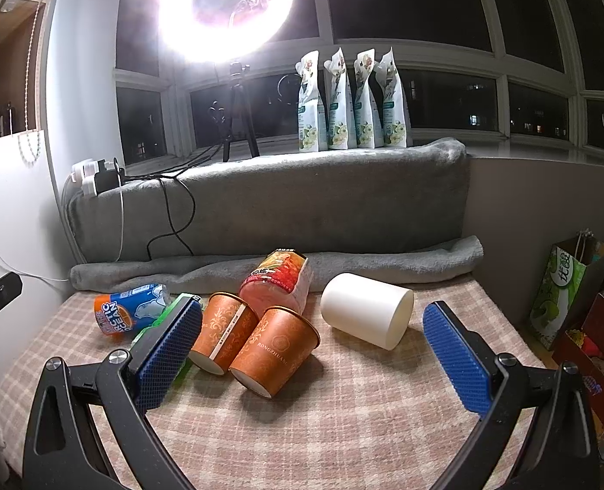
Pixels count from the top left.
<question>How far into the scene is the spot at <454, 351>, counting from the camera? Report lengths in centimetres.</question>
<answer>7.9 cm</answer>
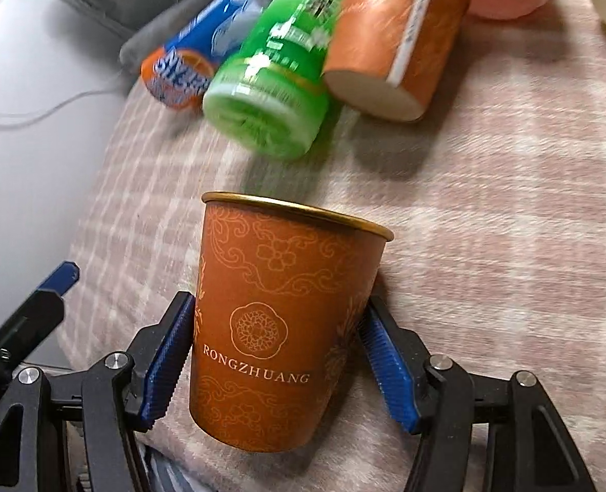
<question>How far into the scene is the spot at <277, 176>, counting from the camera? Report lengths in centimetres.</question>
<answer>18.7 cm</answer>
